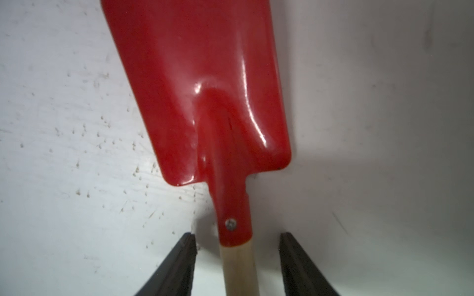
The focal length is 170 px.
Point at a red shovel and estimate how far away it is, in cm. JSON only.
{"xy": [196, 48], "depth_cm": 7.3}
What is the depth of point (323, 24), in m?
0.075
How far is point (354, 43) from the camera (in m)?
0.075
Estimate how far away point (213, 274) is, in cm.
10.5
